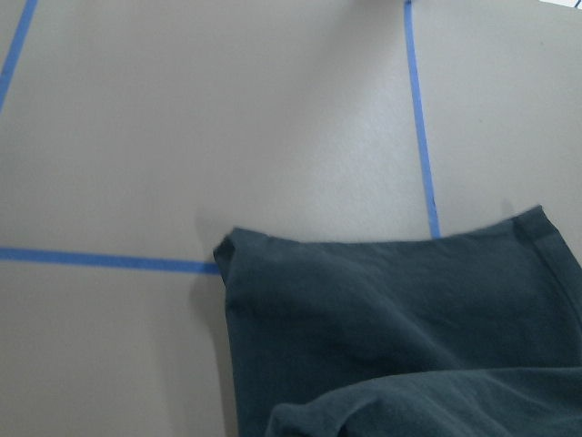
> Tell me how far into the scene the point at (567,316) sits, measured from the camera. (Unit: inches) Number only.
15.1
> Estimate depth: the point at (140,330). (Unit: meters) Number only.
0.322
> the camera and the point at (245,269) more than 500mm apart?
no
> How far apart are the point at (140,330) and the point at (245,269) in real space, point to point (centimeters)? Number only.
9.1
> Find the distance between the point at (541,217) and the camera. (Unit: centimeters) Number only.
41.3
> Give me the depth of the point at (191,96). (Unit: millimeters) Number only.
407
